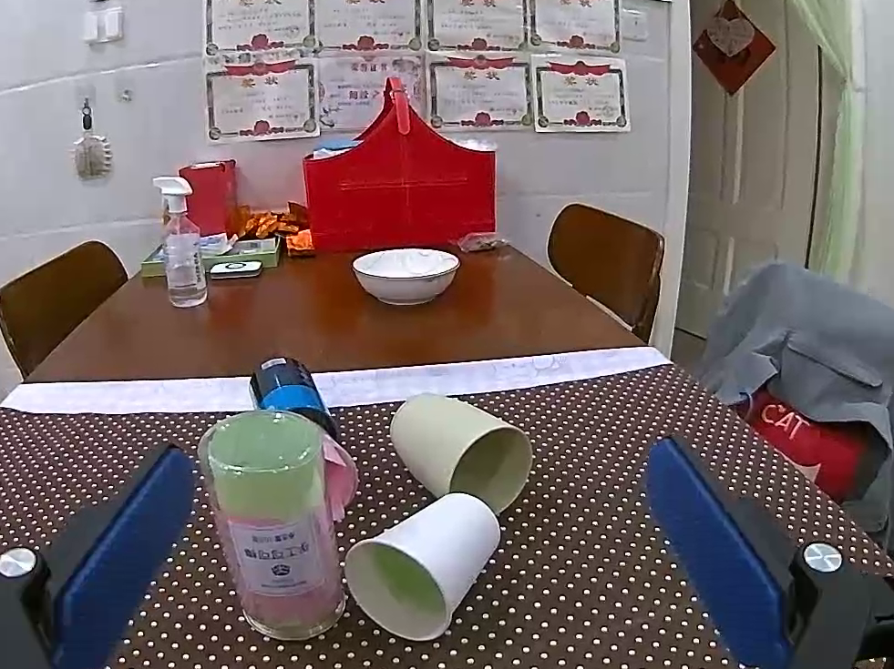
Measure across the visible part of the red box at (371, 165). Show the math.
Actual size ≈ 41.0 cm
Opposite edges: (304, 170), (494, 156)
Size in the image = sqrt((494 - 304)^2 + (170 - 156)^2) = 191 px
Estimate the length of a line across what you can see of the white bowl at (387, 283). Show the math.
Actual size ≈ 14.7 cm
Opposite edges: (357, 277), (454, 277)
Size in the image = 454 - 357 = 97 px
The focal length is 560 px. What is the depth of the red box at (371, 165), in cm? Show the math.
Distance = focal length * actual size / size in the image = 560 * 41.0 / 191 = 120.2 cm
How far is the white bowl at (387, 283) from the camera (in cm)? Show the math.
Distance = focal length * actual size / size in the image = 560 * 14.7 / 97 = 84.9 cm
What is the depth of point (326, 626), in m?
0.296
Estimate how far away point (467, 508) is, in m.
0.338
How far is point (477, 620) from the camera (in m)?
0.306
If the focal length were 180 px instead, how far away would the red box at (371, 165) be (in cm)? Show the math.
Distance = focal length * actual size / size in the image = 180 * 41.0 / 191 = 38.6 cm
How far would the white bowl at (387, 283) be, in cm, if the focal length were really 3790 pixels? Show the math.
Distance = focal length * actual size / size in the image = 3790 * 14.7 / 97 = 574.4 cm
